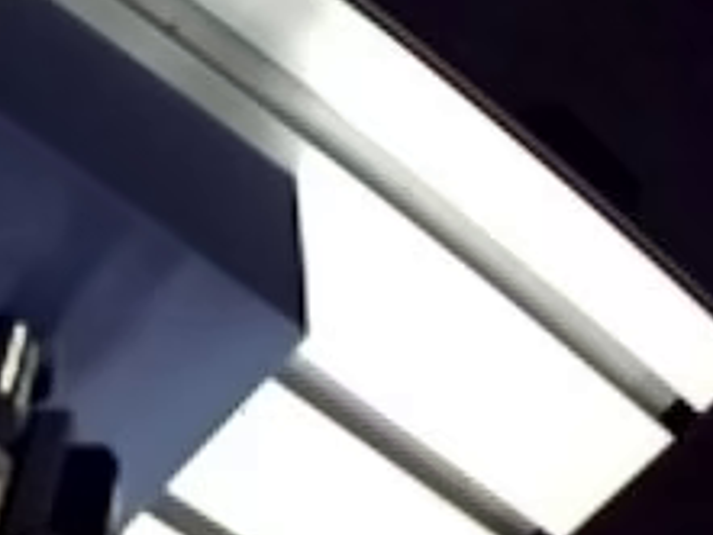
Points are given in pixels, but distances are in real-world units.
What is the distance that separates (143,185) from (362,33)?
2.87 inches

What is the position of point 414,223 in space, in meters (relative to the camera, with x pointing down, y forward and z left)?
(-0.010, 0.275, -0.013)

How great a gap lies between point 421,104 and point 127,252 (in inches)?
3.50

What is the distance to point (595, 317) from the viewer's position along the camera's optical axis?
0.937 ft

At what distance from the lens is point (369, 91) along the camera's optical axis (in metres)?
0.258

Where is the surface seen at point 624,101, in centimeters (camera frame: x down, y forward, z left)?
(-17.0, 124.1, -27.5)

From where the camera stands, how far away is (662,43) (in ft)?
3.987

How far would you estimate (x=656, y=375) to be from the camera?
0.965 feet

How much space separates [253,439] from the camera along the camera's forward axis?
0.294 meters

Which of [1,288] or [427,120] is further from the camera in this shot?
[427,120]

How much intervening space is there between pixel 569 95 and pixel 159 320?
42.58 inches

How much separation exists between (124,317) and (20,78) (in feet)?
0.143

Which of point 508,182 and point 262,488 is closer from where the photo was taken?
point 508,182

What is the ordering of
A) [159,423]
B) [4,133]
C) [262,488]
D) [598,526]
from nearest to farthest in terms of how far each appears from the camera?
[4,133] < [159,423] < [262,488] < [598,526]

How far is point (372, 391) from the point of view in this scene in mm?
290

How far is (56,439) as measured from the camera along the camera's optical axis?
161 millimetres

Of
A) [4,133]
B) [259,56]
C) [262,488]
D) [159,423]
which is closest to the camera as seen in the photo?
[4,133]

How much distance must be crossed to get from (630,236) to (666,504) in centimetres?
129.8

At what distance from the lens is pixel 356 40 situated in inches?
10.00

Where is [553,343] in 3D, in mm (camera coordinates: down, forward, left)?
(17, 289, -46)

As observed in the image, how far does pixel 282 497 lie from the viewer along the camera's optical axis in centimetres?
30.2
